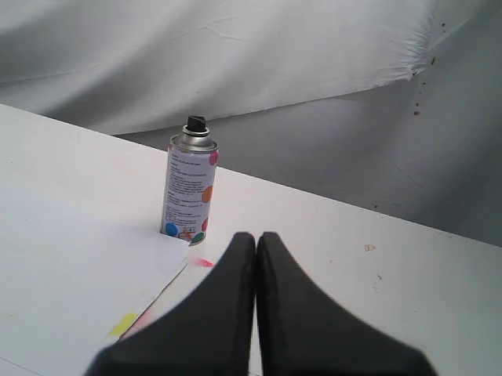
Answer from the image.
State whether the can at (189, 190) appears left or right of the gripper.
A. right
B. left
B

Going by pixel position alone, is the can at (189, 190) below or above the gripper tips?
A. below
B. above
B

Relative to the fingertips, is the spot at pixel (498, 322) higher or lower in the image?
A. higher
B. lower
B

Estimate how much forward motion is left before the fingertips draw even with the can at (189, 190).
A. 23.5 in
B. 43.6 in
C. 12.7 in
C

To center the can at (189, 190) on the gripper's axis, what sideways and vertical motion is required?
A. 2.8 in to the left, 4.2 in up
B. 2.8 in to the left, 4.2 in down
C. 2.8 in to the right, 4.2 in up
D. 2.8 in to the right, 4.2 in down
B

